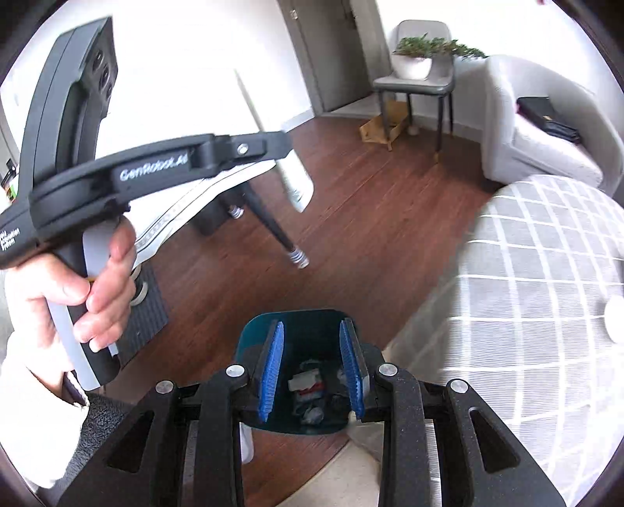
Prompt: How far does the camera sit from the spot at pixel column 193, row 96?
A. 12.7 inches
B. 1.3 inches
C. 5.9 inches
D. 2.7 inches
Response: A.

Prompt: How far does the camera sit from the spot at pixel column 342, row 209?
A. 40.3 inches
B. 23.1 inches
Response: A.

Prompt: How far does the camera sit from the spot at pixel column 270, row 223?
A. 27.9 inches
B. 15.5 inches
Response: A.

Prompt: How far does the camera sit from the spot at pixel column 362, row 110?
A. 22.9 inches
B. 12.9 inches
C. 40.5 inches
D. 71.9 inches
Response: D.

Prompt: How far does the camera sit from the spot at pixel column 340, row 448?
A. 18.5 inches
B. 37.7 inches
Response: A.

Prompt: How far does the camera sit from the spot at pixel column 270, row 445?
A. 58.2 inches
B. 11.8 inches
C. 20.0 inches
D. 34.1 inches
Response: C.

